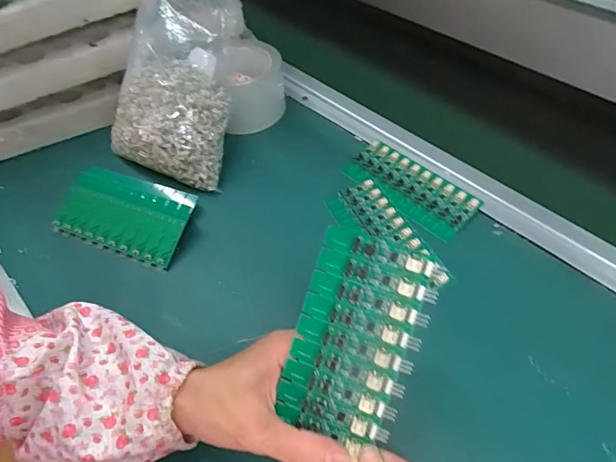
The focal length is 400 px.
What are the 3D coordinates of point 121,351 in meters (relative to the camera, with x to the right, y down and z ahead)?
(-0.124, 0.080, 0.264)

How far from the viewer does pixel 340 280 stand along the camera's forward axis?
22.7 cm

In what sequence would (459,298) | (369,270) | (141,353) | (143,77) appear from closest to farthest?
1. (369,270)
2. (141,353)
3. (459,298)
4. (143,77)

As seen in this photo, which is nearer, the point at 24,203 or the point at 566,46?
the point at 24,203

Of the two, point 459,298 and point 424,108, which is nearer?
point 459,298

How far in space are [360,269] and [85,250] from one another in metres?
0.302

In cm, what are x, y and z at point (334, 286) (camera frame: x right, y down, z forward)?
(1.5, 3.2, 22.8)

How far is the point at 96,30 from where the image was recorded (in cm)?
43.4

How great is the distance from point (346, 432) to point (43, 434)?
0.606 ft

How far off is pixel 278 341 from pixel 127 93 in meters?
0.309

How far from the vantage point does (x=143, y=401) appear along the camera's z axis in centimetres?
24.0

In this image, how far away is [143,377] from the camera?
245mm

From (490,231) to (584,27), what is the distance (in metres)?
0.302

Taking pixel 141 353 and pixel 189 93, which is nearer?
pixel 141 353

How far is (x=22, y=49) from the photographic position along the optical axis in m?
0.412

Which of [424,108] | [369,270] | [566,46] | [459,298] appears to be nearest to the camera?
[369,270]

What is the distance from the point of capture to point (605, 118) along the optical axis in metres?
0.503

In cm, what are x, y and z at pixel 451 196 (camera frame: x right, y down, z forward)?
(14.4, -3.5, 39.7)

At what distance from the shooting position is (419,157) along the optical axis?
1.451 feet

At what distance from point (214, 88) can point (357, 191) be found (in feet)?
0.616

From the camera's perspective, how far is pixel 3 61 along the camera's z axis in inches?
16.23

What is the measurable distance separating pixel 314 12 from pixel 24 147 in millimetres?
505

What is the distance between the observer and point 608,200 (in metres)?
0.512
